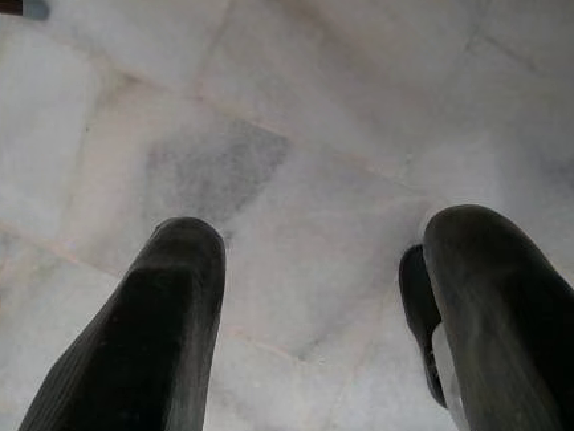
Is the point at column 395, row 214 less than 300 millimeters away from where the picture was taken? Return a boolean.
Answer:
False
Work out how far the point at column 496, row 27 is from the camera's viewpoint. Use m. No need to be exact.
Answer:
0.62 meters.
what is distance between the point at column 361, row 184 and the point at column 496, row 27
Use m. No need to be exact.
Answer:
0.24 meters.
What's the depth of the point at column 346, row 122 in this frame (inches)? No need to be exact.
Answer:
26 inches.
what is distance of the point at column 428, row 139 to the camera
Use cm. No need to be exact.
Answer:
63 centimeters.
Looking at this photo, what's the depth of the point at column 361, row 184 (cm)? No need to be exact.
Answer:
64 centimeters.
